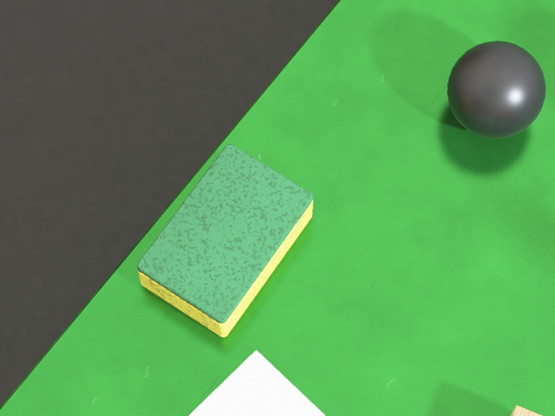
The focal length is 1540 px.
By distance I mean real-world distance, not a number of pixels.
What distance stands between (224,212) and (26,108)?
0.90 meters

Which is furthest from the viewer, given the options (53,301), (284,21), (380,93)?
(284,21)

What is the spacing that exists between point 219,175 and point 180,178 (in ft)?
2.66

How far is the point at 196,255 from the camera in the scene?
1007 millimetres

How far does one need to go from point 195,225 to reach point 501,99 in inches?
8.62

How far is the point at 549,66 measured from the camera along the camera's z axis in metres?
1.10

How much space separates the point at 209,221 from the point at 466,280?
178 mm

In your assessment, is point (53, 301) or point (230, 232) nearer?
point (230, 232)

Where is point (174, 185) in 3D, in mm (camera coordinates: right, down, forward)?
(-122, -26, 1832)

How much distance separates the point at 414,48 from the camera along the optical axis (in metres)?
1.10

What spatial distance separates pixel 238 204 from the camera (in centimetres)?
102.0

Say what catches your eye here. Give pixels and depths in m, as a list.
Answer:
- ball [496, 89]: 1.021 m

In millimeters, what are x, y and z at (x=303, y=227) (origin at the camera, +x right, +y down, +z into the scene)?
(17, 13, 1047)

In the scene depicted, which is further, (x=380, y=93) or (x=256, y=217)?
(x=380, y=93)

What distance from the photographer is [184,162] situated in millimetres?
1844

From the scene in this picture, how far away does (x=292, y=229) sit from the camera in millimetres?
1022

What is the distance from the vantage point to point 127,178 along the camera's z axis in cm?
183.6

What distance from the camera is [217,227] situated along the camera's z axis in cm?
101.4
